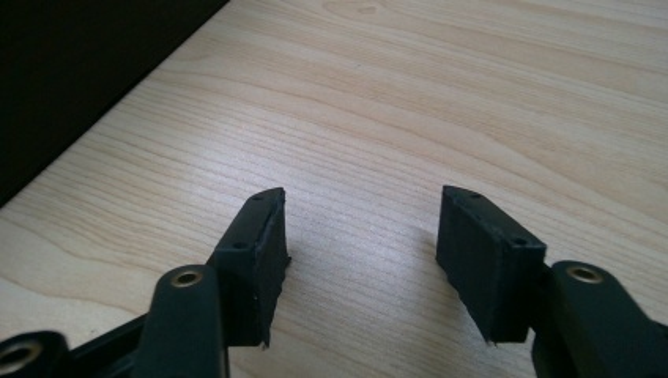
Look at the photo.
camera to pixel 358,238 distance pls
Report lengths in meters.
0.111 meters
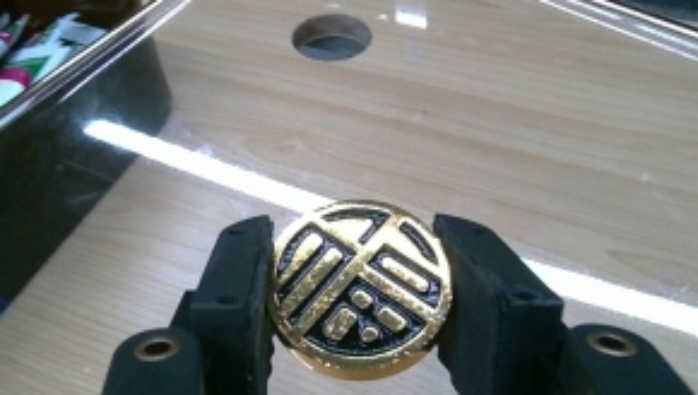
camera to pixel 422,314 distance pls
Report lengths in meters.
0.083 meters
